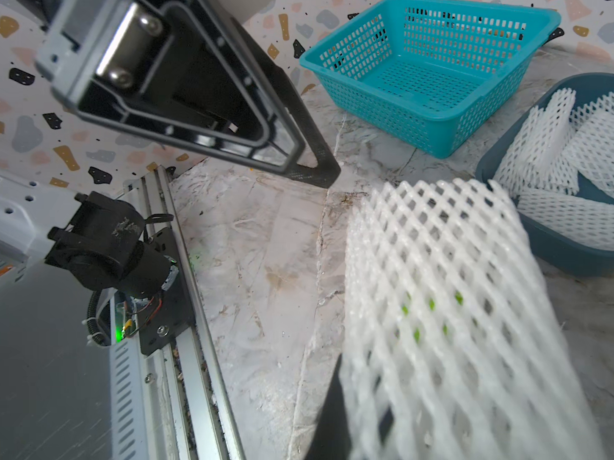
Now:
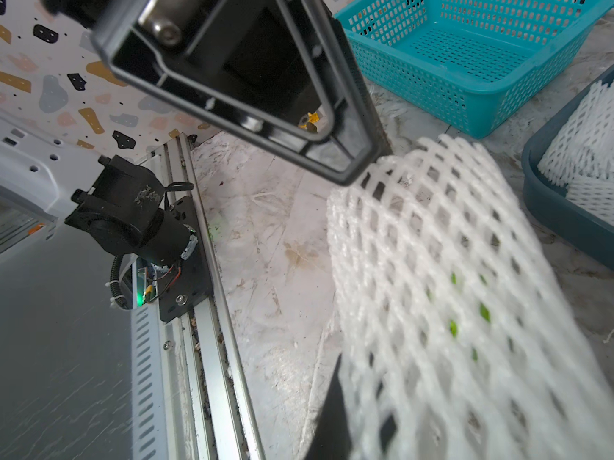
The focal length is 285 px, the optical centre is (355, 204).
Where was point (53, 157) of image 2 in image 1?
[28, 198]
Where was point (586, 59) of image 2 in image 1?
[530, 86]
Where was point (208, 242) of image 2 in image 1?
[189, 272]
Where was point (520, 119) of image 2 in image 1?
[477, 140]
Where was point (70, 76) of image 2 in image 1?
[45, 116]
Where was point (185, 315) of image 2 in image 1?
[167, 346]
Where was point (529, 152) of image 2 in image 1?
[481, 170]
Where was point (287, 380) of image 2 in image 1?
[272, 401]
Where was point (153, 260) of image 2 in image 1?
[132, 293]
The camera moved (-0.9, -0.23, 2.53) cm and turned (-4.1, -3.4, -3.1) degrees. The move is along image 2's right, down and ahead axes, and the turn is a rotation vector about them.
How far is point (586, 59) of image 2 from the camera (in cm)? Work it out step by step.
Same point in image 1: (530, 86)
Lens distortion: small, but non-square pixels can throw off triangulation
Depth ≈ 42.1 cm
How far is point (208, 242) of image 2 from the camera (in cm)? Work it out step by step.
Same point in image 1: (189, 272)
Lens distortion: small
Corrected for the turn = (189, 272) rotated by (4.1, 3.4, 3.1) degrees = (210, 241)
Shift in x = 210 − 208 = 2 px, too small to triangulate
Depth ≈ 43.1 cm
